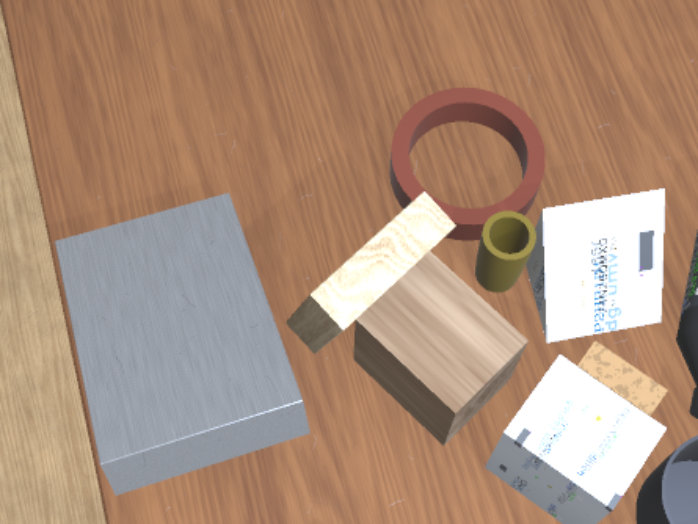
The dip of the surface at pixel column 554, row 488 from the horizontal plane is 90°.
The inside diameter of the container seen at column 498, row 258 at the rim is 0.024 metres.
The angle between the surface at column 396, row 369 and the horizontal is 89°.
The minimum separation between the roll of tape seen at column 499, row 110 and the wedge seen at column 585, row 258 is 0.021 metres.
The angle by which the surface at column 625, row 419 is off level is 0°.
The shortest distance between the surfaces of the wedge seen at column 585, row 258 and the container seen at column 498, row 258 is 0.004 metres.
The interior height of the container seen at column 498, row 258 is 0.054 metres.
